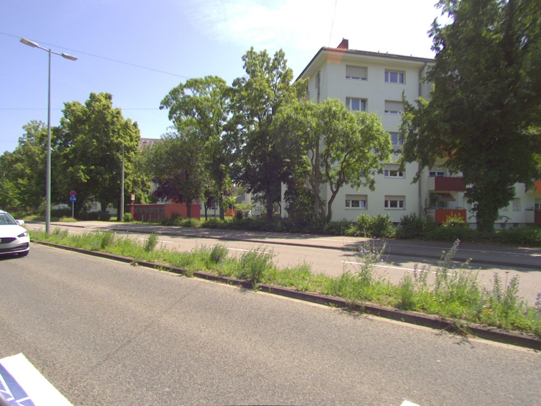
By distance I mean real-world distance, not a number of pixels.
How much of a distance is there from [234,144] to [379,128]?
381 inches

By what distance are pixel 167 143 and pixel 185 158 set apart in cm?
333

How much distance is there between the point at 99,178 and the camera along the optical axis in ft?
141

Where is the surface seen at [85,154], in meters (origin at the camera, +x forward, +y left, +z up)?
(43.49, 24.11, 6.18)

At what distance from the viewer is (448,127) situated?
13822 millimetres

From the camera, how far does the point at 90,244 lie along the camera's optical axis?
11302 millimetres

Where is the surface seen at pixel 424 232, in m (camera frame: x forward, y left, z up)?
(16.68, -7.55, -1.40)

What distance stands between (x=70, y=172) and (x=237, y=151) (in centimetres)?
3111

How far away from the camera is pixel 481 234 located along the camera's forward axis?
15139 mm

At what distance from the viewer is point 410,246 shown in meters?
13.9

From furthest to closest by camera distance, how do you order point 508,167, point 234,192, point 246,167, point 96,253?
point 234,192
point 246,167
point 508,167
point 96,253

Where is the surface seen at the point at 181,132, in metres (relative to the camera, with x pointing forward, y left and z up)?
(31.41, 8.32, 6.39)

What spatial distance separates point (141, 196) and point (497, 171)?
4457 cm

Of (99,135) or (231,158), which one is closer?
(231,158)

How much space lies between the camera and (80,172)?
4153 cm

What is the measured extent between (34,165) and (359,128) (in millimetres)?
63891

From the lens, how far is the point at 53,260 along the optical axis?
930cm

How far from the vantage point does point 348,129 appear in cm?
1897

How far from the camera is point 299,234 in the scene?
19.9 meters

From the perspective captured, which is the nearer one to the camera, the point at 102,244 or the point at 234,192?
the point at 102,244

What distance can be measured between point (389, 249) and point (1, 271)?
473 inches

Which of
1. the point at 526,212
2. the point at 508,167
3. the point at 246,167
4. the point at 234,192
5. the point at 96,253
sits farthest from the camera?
the point at 234,192

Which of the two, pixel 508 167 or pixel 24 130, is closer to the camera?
pixel 508 167
